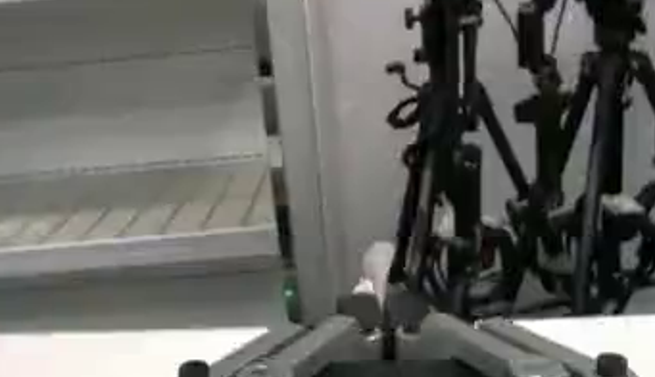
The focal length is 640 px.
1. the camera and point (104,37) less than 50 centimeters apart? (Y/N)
N.
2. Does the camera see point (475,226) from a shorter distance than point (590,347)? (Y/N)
N.
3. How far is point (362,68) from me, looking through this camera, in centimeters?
I'd say 135.0 centimeters.
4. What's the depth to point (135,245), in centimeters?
Approximately 87.8 centimeters.
